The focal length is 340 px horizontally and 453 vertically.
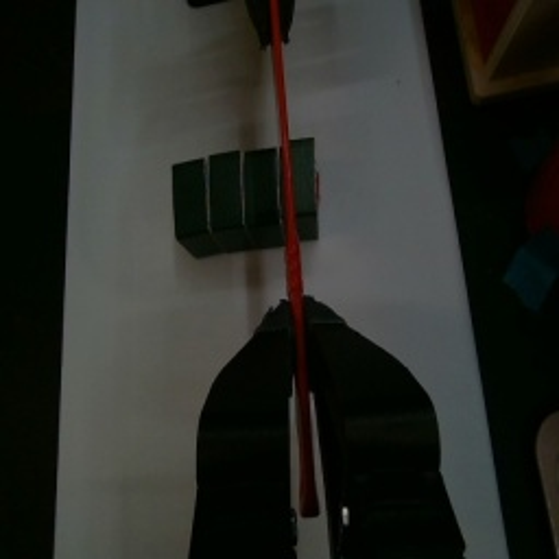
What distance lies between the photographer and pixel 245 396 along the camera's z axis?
0.08m

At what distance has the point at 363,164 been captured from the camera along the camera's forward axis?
227mm

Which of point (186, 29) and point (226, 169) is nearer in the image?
point (226, 169)

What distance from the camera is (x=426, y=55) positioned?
9.15 inches

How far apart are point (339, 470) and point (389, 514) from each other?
0.122 ft

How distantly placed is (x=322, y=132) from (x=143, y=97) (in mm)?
135

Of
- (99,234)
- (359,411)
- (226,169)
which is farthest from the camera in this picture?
(99,234)

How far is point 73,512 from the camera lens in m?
0.21

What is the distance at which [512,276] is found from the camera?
202 millimetres

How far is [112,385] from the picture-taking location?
0.730 feet

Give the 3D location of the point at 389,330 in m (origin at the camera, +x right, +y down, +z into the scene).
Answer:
(0.066, 0.023, 0.209)

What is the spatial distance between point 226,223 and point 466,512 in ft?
0.59

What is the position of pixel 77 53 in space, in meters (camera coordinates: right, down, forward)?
(-0.161, -0.134, 0.266)

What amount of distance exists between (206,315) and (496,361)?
178 millimetres

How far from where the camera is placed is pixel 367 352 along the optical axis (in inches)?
3.66

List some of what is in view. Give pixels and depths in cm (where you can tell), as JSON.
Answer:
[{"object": "pale wooden box", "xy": [520, 44]}, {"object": "white cutting board", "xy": [132, 372], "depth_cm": 22.3}, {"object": "thin red knife", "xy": [280, 121]}, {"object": "dark sushi roll", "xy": [228, 197], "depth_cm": 19.3}]

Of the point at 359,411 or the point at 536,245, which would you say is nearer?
the point at 359,411

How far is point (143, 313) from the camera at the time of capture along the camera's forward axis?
22.8 centimetres
